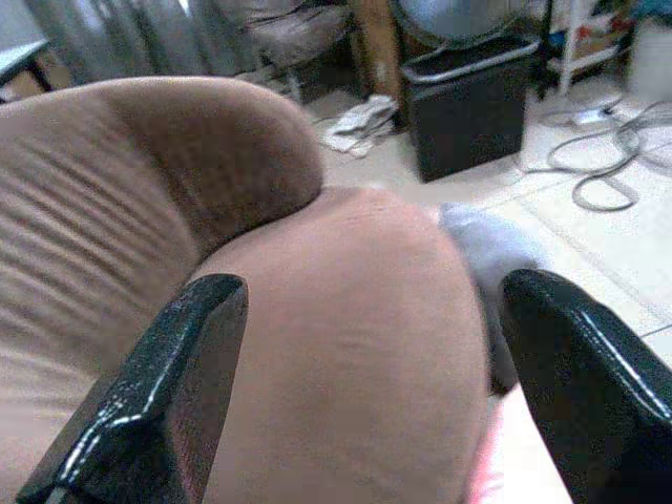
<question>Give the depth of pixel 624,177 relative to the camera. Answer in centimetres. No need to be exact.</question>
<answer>It's about 127cm away.</answer>
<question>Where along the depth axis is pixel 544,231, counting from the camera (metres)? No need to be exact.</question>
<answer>Depth: 1.19m.</answer>
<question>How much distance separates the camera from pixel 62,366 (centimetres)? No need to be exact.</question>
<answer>55cm from the camera.</answer>
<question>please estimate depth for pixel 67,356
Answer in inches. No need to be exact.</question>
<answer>Approximately 22in.</answer>
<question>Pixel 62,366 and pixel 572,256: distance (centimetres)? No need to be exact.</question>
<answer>About 111cm, straight-line.</answer>
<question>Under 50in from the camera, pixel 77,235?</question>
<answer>Yes</answer>
